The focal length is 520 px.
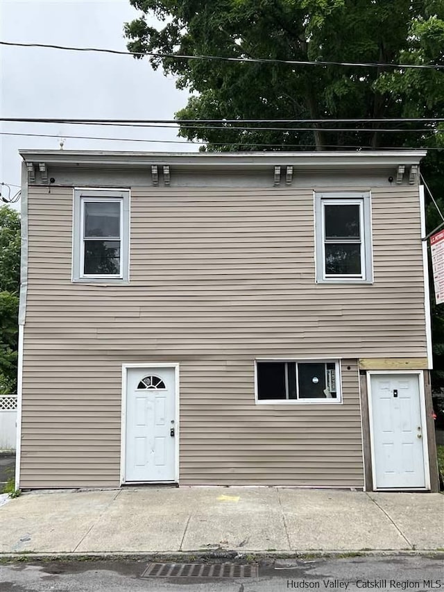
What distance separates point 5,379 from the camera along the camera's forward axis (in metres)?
17.7

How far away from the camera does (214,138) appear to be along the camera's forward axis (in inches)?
726

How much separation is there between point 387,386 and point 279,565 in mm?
4762

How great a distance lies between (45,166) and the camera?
10.0m

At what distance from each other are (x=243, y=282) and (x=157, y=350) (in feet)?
6.84

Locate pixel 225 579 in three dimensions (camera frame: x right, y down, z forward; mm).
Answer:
(34, 3087, 5707)

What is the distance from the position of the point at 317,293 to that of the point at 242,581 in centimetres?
563

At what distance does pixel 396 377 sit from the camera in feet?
32.5

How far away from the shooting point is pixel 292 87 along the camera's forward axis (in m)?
15.9

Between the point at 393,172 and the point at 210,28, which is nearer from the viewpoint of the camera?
the point at 393,172

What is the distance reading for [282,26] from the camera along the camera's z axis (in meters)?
14.0

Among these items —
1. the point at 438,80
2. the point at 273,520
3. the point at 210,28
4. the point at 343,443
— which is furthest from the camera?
the point at 210,28

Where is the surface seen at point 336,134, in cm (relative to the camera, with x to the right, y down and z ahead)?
(366, -516, 1678)

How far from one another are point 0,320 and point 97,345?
8712 millimetres

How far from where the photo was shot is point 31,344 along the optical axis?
984 cm

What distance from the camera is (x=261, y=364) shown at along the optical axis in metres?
10.0

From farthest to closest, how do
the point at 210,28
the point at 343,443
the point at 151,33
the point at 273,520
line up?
the point at 151,33 → the point at 210,28 → the point at 343,443 → the point at 273,520

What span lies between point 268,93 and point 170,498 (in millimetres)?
12445

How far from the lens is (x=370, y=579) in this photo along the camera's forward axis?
5.61 m

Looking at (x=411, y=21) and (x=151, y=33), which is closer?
(x=411, y=21)

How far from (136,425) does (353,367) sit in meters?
4.21

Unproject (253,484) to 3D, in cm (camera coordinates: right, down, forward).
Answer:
(58, 345, 956)
